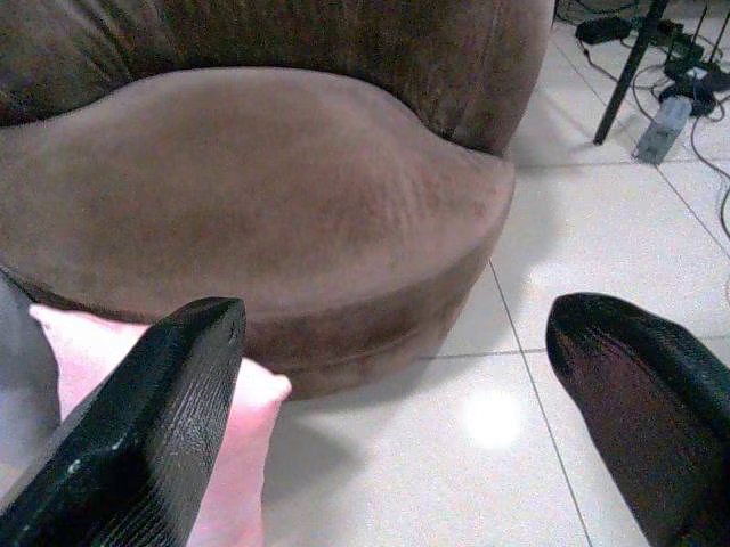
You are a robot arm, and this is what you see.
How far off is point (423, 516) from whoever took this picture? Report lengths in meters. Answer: 0.71 m
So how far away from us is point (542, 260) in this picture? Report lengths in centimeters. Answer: 104 cm
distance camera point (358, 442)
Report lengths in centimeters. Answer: 79 cm
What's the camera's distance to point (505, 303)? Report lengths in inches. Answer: 38 in
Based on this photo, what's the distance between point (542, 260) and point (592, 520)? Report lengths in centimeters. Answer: 53 cm
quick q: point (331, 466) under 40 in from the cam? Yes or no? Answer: yes
